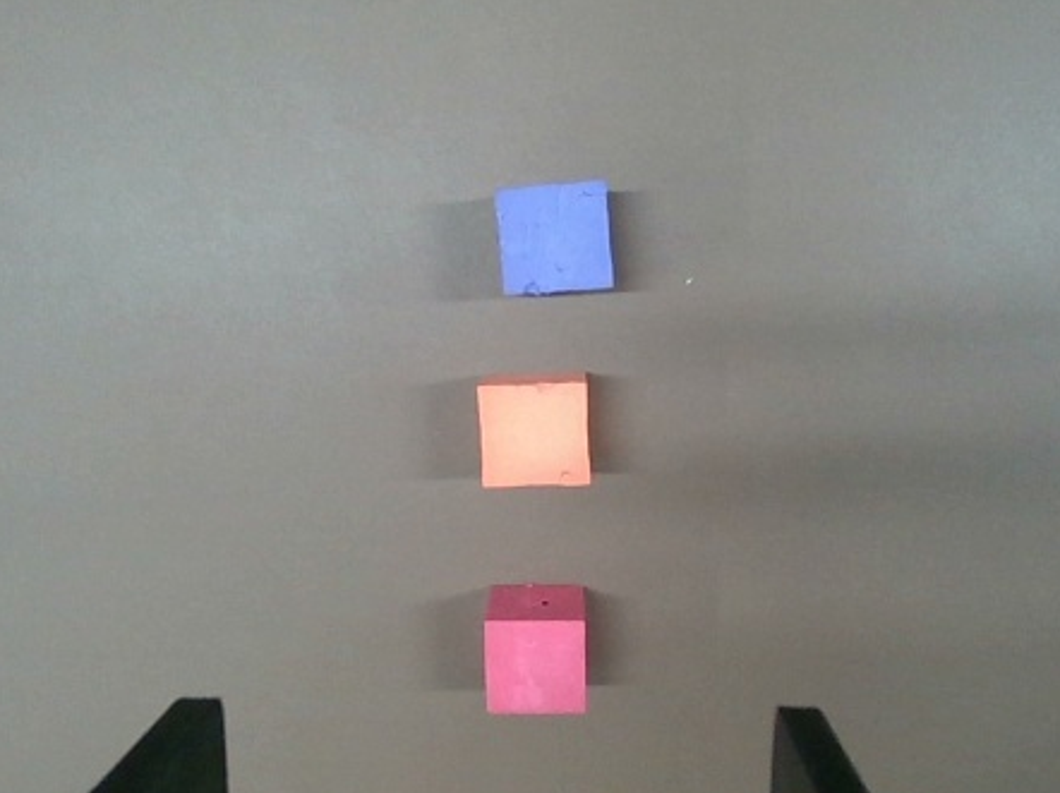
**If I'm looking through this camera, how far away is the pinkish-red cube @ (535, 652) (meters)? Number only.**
0.555

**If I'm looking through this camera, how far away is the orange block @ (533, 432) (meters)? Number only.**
0.531

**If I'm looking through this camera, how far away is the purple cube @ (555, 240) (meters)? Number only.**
0.518

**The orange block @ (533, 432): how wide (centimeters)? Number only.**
6.1

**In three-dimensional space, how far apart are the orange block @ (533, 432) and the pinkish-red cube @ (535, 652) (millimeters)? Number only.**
135

